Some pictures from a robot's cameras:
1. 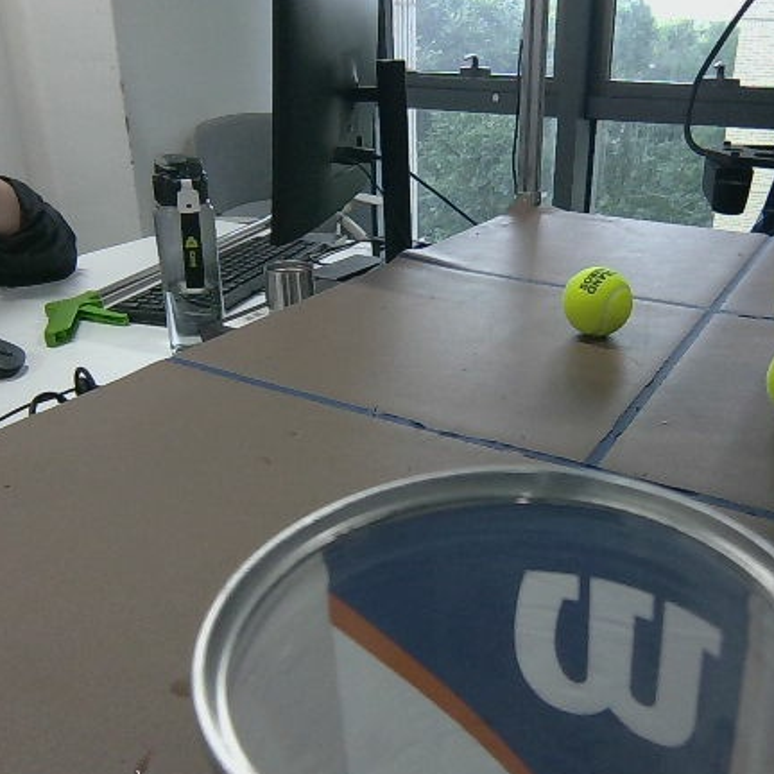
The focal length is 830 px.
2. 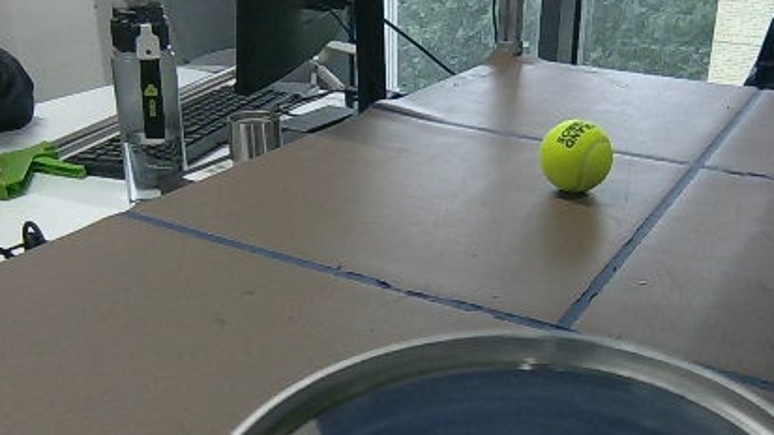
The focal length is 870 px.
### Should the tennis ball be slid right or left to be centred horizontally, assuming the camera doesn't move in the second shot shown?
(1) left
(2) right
(1) left

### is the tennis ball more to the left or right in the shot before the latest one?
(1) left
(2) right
(2) right

